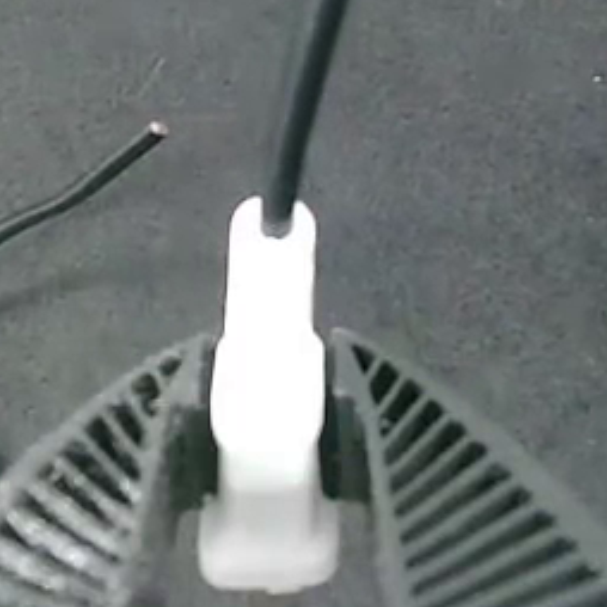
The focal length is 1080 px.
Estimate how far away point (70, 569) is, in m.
0.089
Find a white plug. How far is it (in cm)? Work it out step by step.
Location: (268, 534)
Edge pixels: (211, 396), (326, 396)
Apparent size = 326 - 211 = 115 px
Actual size ≈ 1.3 cm
Depth = focal length * actual size / apparent size = 1080 * 1.3 / 115 = 12.2 cm
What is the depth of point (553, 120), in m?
0.240
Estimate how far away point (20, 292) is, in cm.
28.1
